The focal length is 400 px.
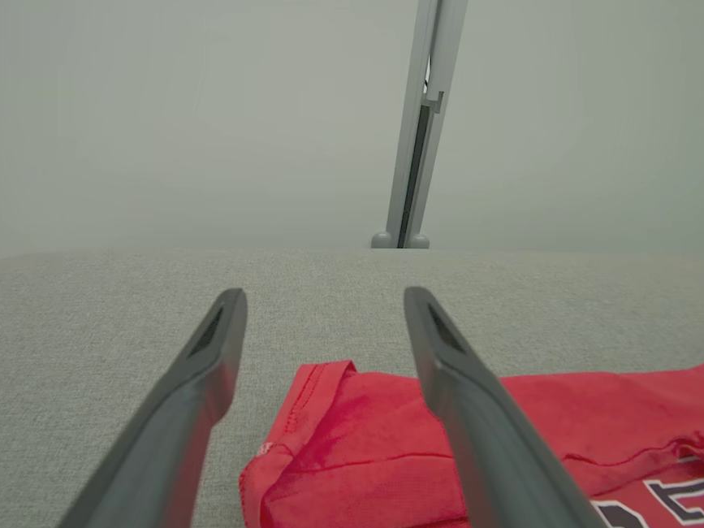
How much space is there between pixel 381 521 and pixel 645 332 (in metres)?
0.302

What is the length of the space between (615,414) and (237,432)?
21.9cm

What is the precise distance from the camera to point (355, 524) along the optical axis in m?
0.165

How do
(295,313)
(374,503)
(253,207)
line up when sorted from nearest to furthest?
(374,503) < (295,313) < (253,207)

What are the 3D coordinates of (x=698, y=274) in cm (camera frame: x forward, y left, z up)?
(47.5, -41.6, -1.3)

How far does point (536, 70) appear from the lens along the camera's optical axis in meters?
0.672

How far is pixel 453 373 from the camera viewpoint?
78 mm

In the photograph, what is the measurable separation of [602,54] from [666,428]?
0.678 meters

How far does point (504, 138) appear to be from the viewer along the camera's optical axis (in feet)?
2.380

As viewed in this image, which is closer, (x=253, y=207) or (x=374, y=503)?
(x=374, y=503)

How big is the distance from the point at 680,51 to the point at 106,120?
98.4cm

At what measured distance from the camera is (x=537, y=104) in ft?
2.299

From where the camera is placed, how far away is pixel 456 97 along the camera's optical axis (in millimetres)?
683

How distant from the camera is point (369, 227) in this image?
2.610ft

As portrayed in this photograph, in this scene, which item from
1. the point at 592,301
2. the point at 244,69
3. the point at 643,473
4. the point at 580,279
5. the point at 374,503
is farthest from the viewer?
the point at 244,69

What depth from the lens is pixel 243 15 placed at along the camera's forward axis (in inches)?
23.33

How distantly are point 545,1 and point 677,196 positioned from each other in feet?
1.637

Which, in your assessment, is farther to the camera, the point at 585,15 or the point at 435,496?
the point at 585,15

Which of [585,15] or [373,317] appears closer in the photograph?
[373,317]

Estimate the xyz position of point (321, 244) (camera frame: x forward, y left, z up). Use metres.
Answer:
(0.792, 0.061, 0.039)

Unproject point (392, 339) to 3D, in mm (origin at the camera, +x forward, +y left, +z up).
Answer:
(305, -31, -58)

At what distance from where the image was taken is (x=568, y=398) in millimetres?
234

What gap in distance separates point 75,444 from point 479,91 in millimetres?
721
